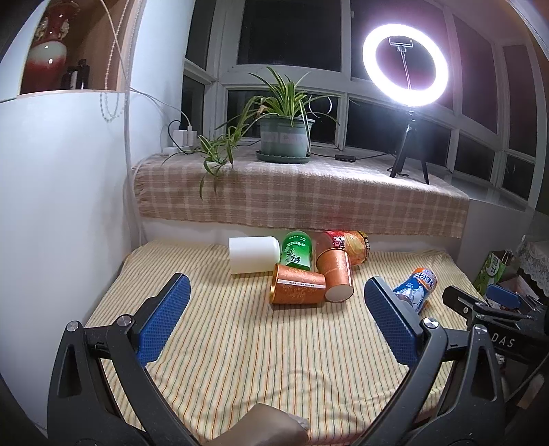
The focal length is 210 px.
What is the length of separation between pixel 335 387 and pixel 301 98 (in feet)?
1.954

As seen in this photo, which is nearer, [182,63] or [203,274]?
[203,274]

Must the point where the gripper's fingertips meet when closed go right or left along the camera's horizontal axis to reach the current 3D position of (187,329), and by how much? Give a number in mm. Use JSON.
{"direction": "left", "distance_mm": 138}

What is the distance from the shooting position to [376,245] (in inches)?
19.72

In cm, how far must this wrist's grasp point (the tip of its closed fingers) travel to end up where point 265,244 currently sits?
27.9

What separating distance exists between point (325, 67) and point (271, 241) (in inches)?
43.06

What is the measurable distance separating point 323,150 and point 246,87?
563 millimetres

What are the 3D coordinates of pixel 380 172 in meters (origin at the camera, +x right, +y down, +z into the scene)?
(0.291, -0.122, 0.525)

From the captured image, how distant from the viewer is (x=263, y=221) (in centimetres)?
47.9

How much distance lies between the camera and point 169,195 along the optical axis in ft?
1.515

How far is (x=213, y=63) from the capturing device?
0.912 metres

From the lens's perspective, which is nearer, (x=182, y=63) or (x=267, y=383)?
(x=267, y=383)

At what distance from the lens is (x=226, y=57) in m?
0.927

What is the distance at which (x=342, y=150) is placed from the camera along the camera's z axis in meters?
1.135

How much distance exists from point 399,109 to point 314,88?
1.805ft

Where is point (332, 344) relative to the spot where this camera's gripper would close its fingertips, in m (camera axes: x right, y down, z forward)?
(0.088, 0.161, 0.140)

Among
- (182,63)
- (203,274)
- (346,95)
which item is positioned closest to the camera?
(203,274)

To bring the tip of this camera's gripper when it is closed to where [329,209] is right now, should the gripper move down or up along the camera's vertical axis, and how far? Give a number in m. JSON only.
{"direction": "up", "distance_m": 0.052}

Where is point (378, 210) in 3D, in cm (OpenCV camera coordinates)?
(24.7, -1.6, 45.9)

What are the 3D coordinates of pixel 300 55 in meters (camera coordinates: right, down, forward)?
(0.148, -0.921, 0.943)

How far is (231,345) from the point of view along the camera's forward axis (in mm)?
262

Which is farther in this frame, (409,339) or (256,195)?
(256,195)

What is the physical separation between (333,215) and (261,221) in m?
0.166

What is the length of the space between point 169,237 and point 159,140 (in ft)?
1.028

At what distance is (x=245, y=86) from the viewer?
101.8 centimetres

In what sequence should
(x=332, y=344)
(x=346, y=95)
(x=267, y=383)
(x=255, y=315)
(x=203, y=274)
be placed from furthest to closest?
1. (x=346, y=95)
2. (x=203, y=274)
3. (x=255, y=315)
4. (x=332, y=344)
5. (x=267, y=383)

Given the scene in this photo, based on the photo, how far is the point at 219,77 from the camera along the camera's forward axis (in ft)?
3.205
